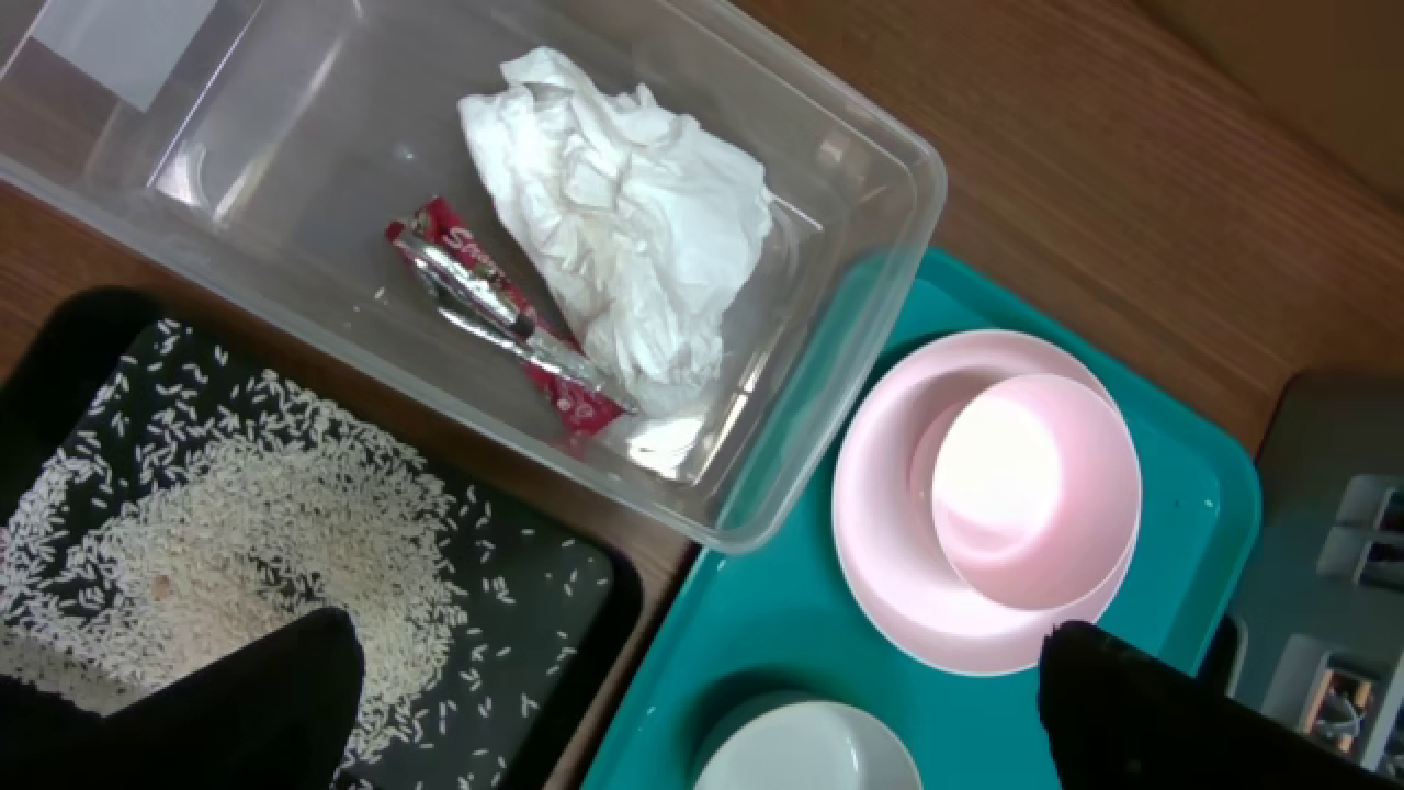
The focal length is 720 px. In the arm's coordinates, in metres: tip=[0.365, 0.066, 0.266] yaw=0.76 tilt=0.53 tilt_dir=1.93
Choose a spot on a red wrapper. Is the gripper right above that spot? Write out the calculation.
Red wrapper: pixel (586, 409)
Going straight down, the gripper lands at: (598, 499)
Offset right in the image: about 0.000 m
Offset up in the image: about 0.033 m
Image right, in the arm's axes = (cos(yaw), sin(yaw)) = (cos(0.76), sin(0.76)) = (0.725, 0.689)
Image up, in the arm's axes = (-sin(yaw), cos(yaw)) = (-0.689, 0.725)
Move = offset right * image right + offset up * image up = 0.000 * (0.725, 0.689) + 0.033 * (-0.689, 0.725) = (-0.023, 0.024) m
New position = tip + move = (0.365, 0.066) + (-0.023, 0.024) = (0.342, 0.090) m
Distance to move = sqrt((-0.023)^2 + 0.024^2) = 0.033 m
Lined up (within 0.02 m)? 0.033 >= 0.02, so no
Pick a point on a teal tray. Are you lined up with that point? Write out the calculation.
Teal tray: pixel (768, 633)
Going straight down, the gripper lands at: (598, 499)
Offset right in the image: about 0.098 m
Offset up in the image: about -0.084 m
Image right, in the arm's axes = (cos(yaw), sin(yaw)) = (cos(0.76), sin(0.76)) = (0.725, 0.689)
Image up, in the arm's axes = (-sin(yaw), cos(yaw)) = (-0.689, 0.725)
Move = offset right * image right + offset up * image up = 0.098 * (0.725, 0.689) + (-0.084) * (-0.689, 0.725) = (0.129, 0.007) m
New position = tip + move = (0.365, 0.066) + (0.129, 0.007) = (0.494, 0.073) m
Distance to move = sqrt(0.129^2 + 0.007^2) = 0.129 m
Lined up (within 0.02 m)? 0.129 >= 0.02, so no
